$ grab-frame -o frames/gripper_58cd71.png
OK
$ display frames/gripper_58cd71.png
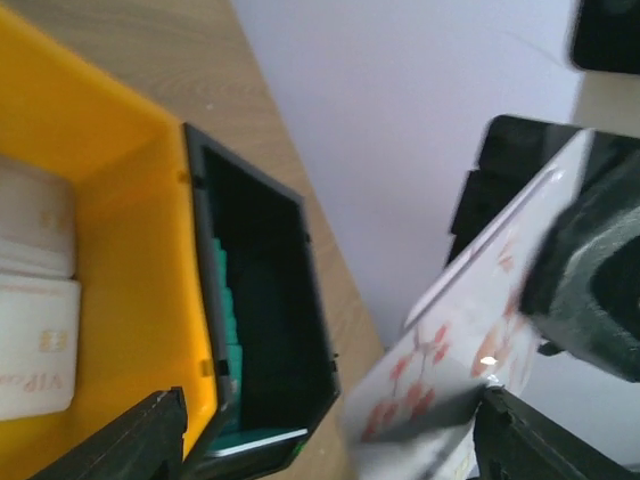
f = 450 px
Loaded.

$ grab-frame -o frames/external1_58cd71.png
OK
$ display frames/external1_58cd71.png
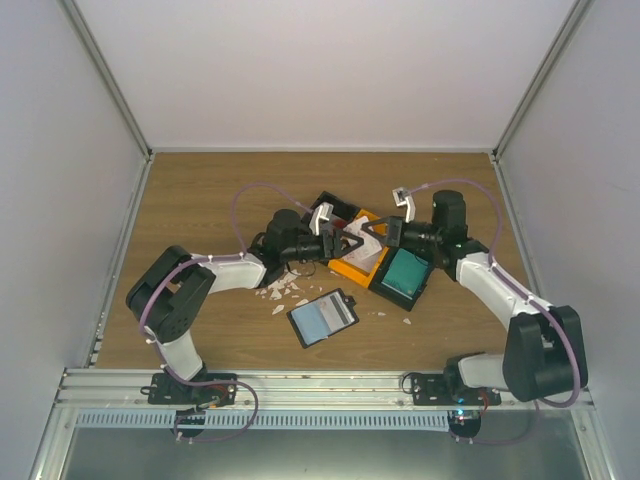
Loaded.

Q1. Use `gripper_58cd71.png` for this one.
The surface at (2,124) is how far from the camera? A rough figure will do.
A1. 7 inches

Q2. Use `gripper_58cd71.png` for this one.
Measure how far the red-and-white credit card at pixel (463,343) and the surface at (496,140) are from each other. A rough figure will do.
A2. 4 inches

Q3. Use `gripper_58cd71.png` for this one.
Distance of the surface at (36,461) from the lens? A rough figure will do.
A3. 7 inches

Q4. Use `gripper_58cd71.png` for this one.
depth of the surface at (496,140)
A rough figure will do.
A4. 6 inches

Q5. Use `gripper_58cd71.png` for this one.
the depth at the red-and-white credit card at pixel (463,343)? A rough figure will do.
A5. 3 inches

